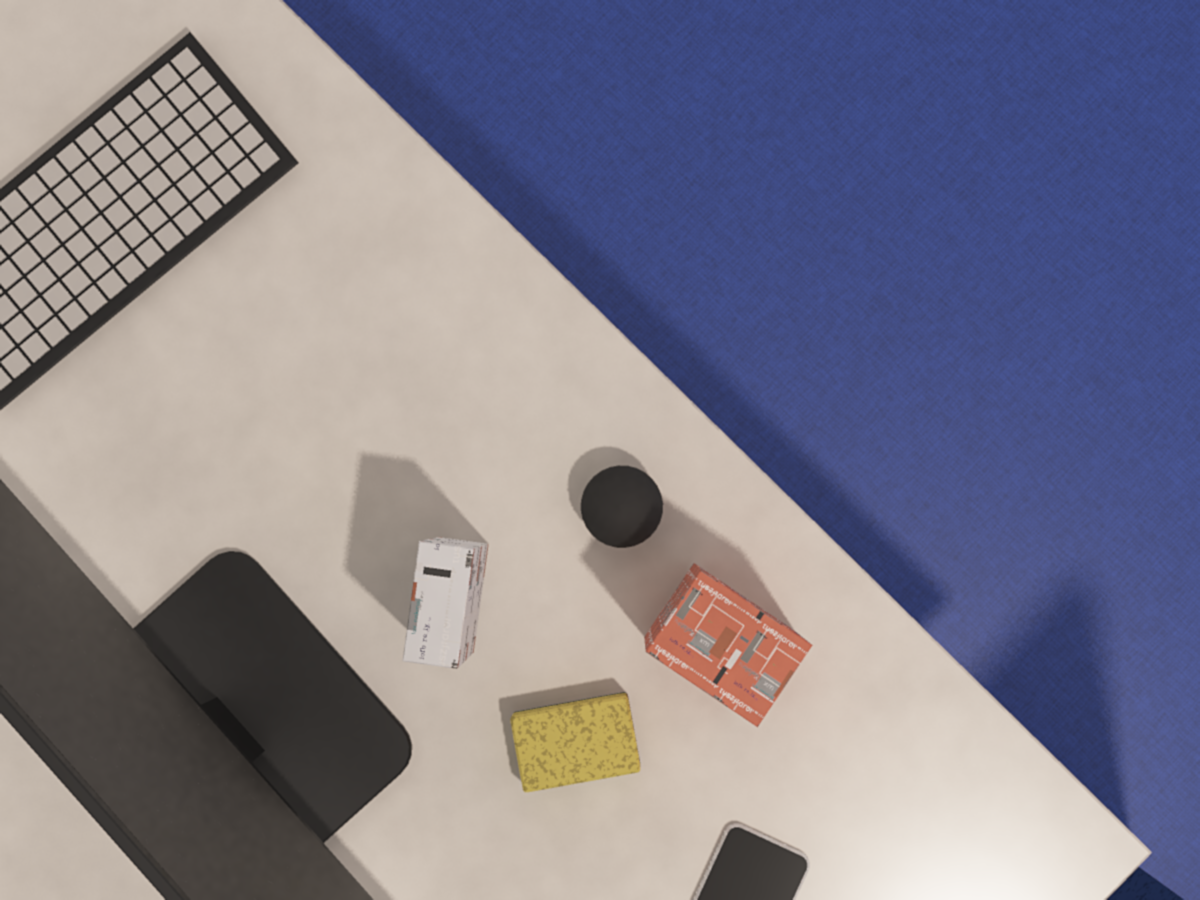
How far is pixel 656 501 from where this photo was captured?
166.4 centimetres

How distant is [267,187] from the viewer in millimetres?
1715

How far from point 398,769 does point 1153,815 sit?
3.324 ft

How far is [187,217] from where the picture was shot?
1.706 m

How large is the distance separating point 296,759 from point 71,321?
0.376 metres

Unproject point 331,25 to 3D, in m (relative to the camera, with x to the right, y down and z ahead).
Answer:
(-0.290, -0.458, 2.406)

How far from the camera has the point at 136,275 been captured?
5.595ft

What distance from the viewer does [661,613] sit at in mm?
1684

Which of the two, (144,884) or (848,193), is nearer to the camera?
(144,884)

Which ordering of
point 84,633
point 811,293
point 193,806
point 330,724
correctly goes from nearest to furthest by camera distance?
point 193,806 < point 84,633 < point 330,724 < point 811,293

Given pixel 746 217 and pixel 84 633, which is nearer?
pixel 84 633

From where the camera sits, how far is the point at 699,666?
60.60 inches

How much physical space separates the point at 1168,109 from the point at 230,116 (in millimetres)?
1130

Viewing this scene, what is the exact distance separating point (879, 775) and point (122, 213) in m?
0.721

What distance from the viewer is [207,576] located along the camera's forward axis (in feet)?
5.599

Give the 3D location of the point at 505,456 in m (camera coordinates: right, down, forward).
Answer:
(-0.073, 0.005, 1.715)

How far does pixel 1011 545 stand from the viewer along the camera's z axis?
2.383 m
